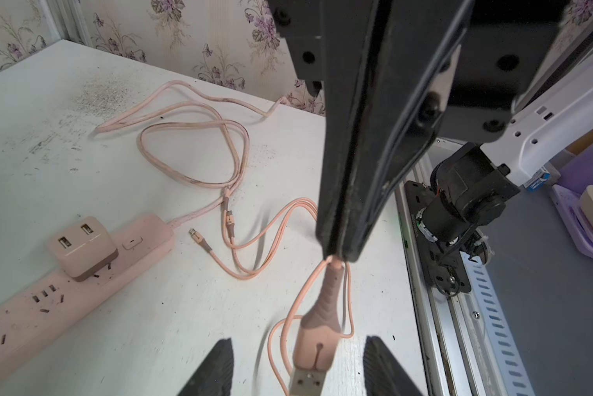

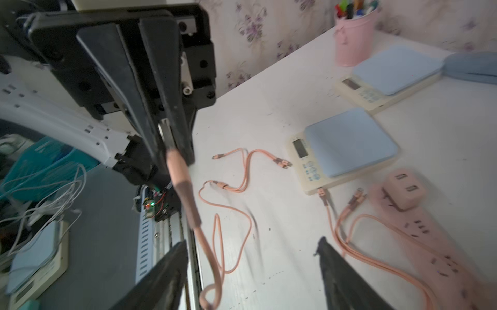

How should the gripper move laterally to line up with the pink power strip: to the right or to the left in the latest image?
Right.

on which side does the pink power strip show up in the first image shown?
Left.

